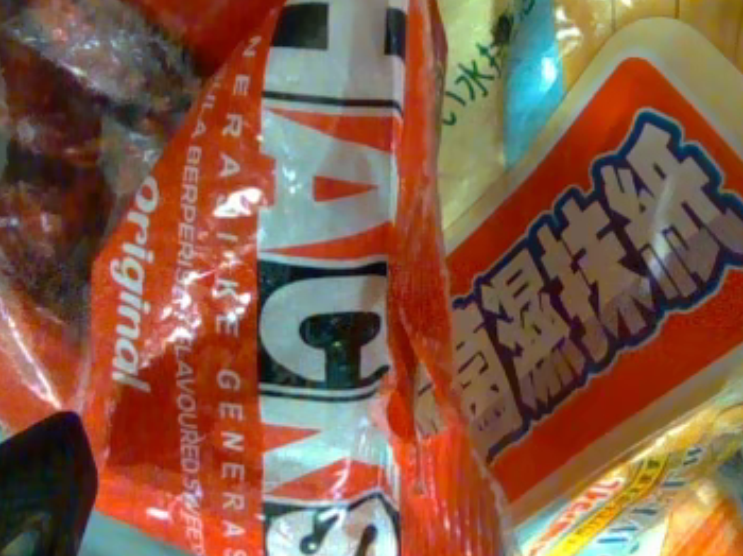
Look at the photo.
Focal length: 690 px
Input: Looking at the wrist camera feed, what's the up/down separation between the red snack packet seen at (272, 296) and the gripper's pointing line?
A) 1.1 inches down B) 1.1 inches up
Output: B
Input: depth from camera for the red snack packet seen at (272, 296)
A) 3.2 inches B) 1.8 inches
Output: A
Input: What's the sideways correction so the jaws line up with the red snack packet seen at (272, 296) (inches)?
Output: 0.7 inches left
